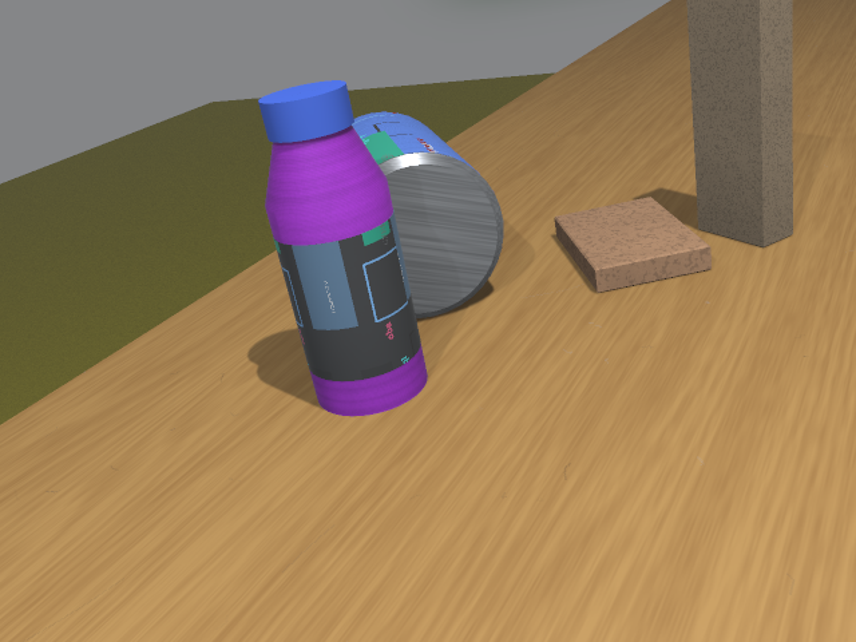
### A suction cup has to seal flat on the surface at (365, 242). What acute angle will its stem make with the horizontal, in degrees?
around 0°

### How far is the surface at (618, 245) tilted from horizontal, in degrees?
around 0°

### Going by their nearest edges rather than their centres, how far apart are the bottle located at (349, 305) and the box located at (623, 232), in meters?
around 0.087 m

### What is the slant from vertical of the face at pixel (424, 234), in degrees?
around 0°

